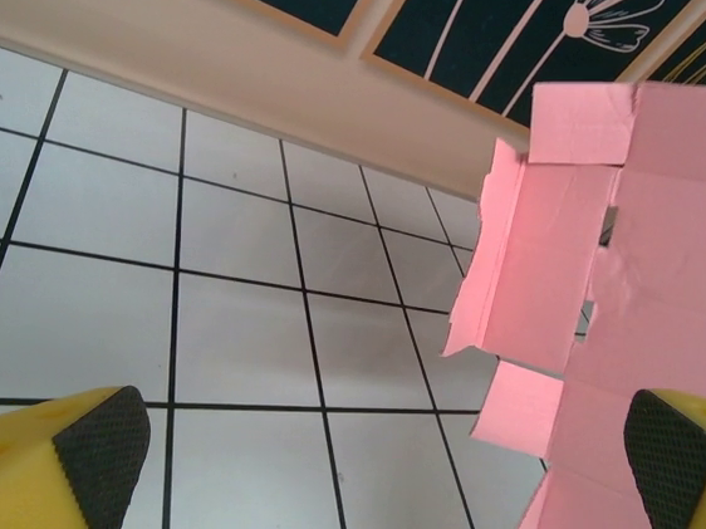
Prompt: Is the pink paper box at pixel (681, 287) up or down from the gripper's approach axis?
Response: down

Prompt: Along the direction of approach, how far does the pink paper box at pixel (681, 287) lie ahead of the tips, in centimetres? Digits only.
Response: 10.4

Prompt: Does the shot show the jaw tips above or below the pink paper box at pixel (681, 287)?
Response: below

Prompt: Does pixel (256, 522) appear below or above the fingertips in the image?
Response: below

